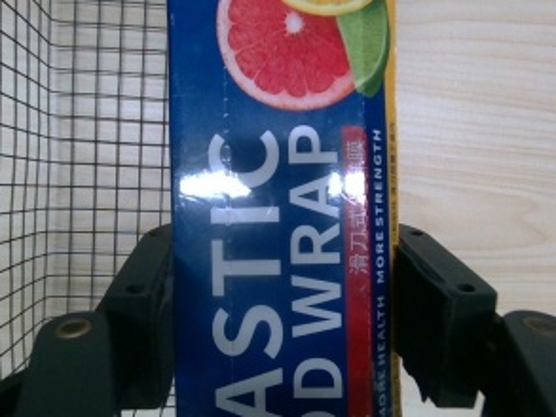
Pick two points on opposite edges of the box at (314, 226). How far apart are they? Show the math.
True size ≈ 3.9 cm
Edges: (173, 228), (395, 225)
Size in pixels = sqrt((395 - 173)^2 + (228 - 225)^2) = 222 px
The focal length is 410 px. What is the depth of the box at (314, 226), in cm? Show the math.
Depth = focal length * true size / size in pixels = 410 * 3.9 / 222 = 7.2 cm
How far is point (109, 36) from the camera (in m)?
0.231
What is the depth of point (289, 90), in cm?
7.2
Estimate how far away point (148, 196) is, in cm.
24.4
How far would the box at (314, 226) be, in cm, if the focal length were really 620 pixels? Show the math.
Depth = focal length * true size / size in pixels = 620 * 3.9 / 222 = 10.9 cm
